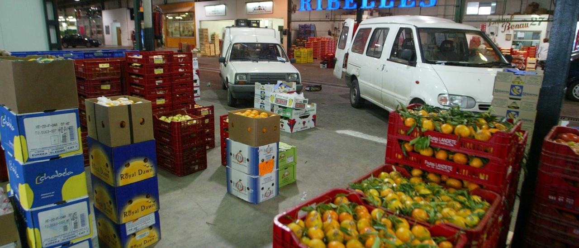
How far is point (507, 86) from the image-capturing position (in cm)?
548

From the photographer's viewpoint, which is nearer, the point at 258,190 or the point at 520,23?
the point at 258,190

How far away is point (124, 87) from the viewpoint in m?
6.16

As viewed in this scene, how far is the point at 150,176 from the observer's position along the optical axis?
3.40 meters

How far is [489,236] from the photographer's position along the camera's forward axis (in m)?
2.27

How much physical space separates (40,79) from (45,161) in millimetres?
601

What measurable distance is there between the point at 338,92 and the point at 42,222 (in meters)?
10.3

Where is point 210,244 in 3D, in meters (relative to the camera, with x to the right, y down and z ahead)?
(-0.76, 1.16, 3.49)

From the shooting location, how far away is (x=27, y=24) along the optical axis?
8.35 meters

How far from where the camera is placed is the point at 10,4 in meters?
7.90

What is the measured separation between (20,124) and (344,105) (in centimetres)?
827

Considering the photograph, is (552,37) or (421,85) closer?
(552,37)

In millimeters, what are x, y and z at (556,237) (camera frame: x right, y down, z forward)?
(1992, 846, 2711)

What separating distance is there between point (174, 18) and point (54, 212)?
34793 mm

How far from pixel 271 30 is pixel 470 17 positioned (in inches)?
700

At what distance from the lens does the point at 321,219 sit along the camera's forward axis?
2119 mm

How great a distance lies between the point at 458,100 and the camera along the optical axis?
237 inches

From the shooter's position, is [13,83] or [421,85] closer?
[13,83]

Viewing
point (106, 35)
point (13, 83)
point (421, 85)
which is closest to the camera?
point (13, 83)

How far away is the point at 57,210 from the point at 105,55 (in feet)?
20.2

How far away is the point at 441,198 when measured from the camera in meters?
2.49

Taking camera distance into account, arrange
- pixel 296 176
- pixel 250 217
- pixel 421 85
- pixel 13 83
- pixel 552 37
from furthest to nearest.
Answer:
pixel 421 85 > pixel 296 176 > pixel 250 217 > pixel 552 37 > pixel 13 83

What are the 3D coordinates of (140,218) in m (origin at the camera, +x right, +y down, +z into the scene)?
(-1.37, 0.87, 3.34)
